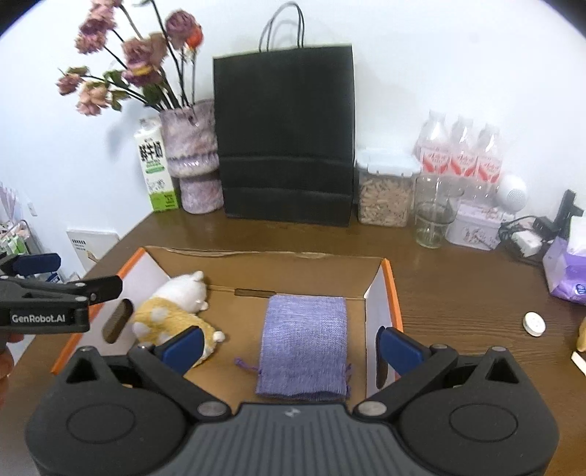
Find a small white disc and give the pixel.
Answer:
(534, 322)

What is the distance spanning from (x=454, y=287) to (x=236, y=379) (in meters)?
0.327

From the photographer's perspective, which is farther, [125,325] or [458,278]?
[458,278]

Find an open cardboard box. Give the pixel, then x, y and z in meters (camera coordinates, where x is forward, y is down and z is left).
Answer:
(256, 256), at (0.330, -0.010, 0.045)

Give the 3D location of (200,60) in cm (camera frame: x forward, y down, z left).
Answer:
(44.7, -44.7, 20.5)

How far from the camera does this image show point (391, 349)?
11.8 cm

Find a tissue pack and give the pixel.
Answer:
[568, 271]

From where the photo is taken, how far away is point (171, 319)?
0.875 ft

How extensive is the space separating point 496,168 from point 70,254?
1.708 meters

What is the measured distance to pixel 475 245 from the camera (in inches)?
16.91

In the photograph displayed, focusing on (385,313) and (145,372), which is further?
(385,313)

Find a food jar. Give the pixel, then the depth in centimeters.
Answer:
(385, 190), 45.0 centimeters

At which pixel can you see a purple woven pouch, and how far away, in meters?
(304, 344), 0.290 meters

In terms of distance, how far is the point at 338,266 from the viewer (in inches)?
12.57

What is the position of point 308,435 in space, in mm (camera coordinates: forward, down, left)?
(47, 34, -3)

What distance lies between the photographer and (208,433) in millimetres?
46

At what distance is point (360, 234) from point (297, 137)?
0.669 feet

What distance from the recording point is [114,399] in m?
0.050

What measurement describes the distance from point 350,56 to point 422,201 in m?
0.275

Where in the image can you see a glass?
(434,212)

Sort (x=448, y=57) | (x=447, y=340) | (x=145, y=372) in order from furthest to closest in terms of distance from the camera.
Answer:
(x=448, y=57), (x=447, y=340), (x=145, y=372)

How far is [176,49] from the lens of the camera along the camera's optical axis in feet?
1.021

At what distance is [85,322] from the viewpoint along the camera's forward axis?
0.414 feet
